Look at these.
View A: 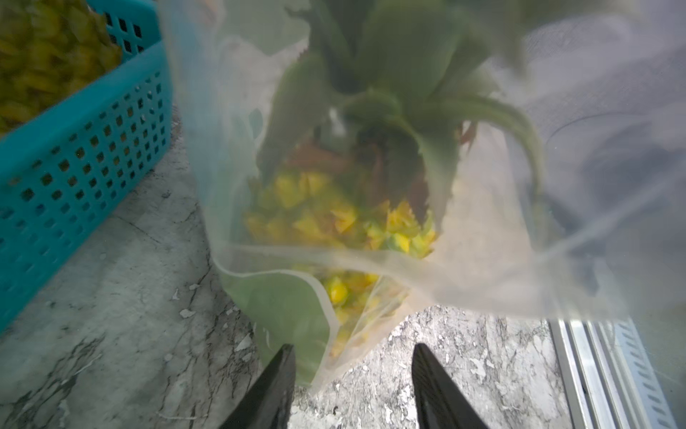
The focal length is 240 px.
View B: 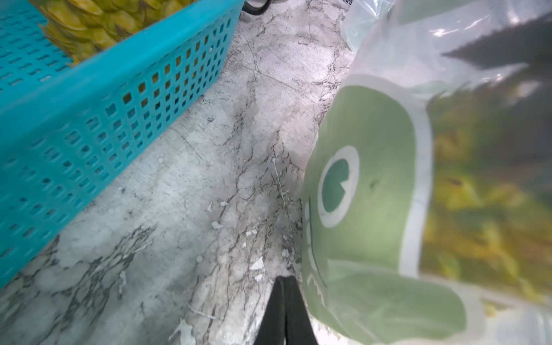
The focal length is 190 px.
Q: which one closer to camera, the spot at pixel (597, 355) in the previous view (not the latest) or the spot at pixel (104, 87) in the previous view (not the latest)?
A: The spot at pixel (104, 87) in the previous view (not the latest).
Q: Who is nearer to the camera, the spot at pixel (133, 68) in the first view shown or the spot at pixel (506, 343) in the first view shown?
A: The spot at pixel (133, 68) in the first view shown.
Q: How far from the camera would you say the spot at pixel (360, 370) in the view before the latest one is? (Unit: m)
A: 0.188m.
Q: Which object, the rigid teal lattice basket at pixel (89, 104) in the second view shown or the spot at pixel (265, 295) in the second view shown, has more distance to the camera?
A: The spot at pixel (265, 295) in the second view shown.
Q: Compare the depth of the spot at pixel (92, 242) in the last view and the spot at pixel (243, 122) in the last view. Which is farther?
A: The spot at pixel (243, 122) in the last view.
